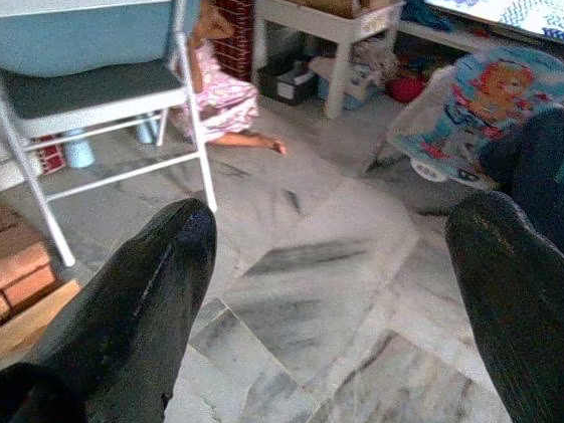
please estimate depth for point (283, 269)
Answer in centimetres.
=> Around 107.3 centimetres.
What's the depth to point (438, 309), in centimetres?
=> I'd say 100.5 centimetres.
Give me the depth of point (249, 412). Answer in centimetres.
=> I'd say 81.5 centimetres.
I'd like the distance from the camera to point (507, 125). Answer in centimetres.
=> The camera is 129.5 centimetres from point (507, 125).
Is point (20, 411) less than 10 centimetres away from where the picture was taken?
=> Yes.
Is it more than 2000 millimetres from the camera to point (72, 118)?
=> No.
